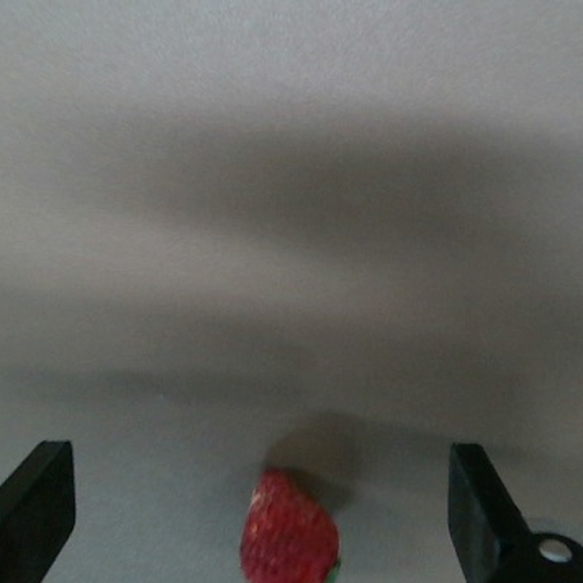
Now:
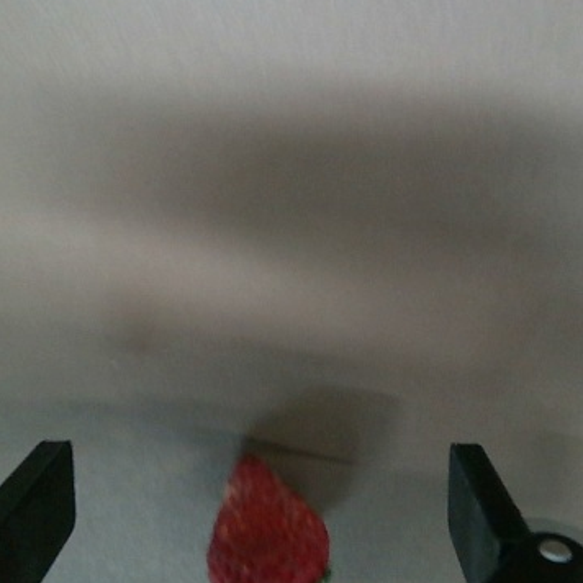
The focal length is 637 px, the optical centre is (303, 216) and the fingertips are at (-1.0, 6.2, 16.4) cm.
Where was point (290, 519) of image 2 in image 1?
[306, 518]
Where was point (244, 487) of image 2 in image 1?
[268, 493]
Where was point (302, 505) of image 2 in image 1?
[315, 506]
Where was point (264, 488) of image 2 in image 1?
[284, 494]
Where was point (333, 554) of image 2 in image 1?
[342, 545]
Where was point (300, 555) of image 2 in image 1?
[315, 548]
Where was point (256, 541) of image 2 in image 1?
[279, 537]
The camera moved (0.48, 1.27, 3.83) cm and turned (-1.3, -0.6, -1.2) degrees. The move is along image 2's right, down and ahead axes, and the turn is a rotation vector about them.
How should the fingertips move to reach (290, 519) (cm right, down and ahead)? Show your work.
Same point in image 1: (306, 518)
Lens distortion: small
With the camera's turn undone = (306, 518) rotated by (1.3, 0.6, 1.2) degrees = (306, 501)
Disparity in y = 501 - 519 = -18 px
Pixels from centre = 501 - 216 = 285 px
Depth = (focal length * move down - pixels from centre * move ahead) / disparity = (637 * 1.27 - 285 * 3.83) / (-18) = (808.99 - 1091.55) / (-18) = -282.56 / (-18) = 15.7 cm
Right of the camera = (x - centre x) * depth / focal length = (290 - 303) * 15.7 / 637 = -0.3 cm
Down from the camera = (y - centre y) * depth / focal length = (519 - 216) * 15.7 / 637 = 7.5 cm
Offset = (right, down, depth) - fingertips = (-0.3, 7.5, 15.7) - (-1.0, 6.2, 16.4) = (0.7, 1.3, -0.7) cm
If I closed now, would that point be between the fingertips? maybe
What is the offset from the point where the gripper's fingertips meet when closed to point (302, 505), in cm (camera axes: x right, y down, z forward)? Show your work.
Same point in image 1: (315, 506)
Lens distortion: small
With the camera's turn undone = (315, 506) rotated by (1.3, 0.6, 1.2) degrees = (316, 489)
Disparity in y = 489 - 505 = -16 px
Pixels from centre = 489 - 216 = 273 px
Depth = (focal length * move down - pixels from centre * move ahead) / disparity = (637 * 1.27 - 273 * 3.83) / (-16) = (808.99 - 1045.59) / (-16) = -236.6 / (-16) = 14.8 cm
Right of the camera = (x - centre x) * depth / focal length = (302 - 303) * 14.8 / 637 = 0.0 cm
Down from the camera = (y - centre y) * depth / focal length = (505 - 216) * 14.8 / 637 = 6.7 cm
Offset = (right, down, depth) - fingertips = (0.0, 6.7, 14.8) - (-1.0, 6.2, 16.4) = (1.0, 0.5, -1.6) cm
If I closed now, would that point be between the fingertips? yes
